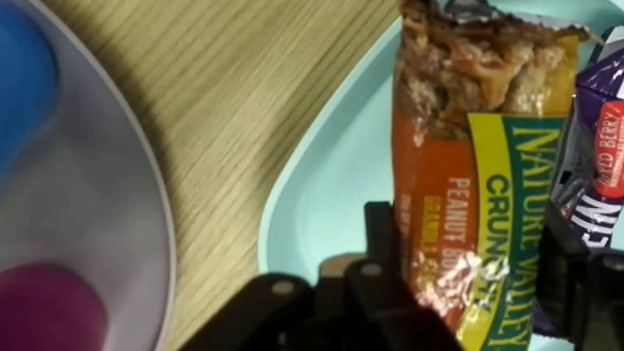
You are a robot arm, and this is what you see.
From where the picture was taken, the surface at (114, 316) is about 266 millimeters away.
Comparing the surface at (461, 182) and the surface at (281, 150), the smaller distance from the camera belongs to the surface at (461, 182).
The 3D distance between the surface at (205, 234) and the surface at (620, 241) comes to 195 millimeters.
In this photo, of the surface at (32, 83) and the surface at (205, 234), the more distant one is the surface at (205, 234).
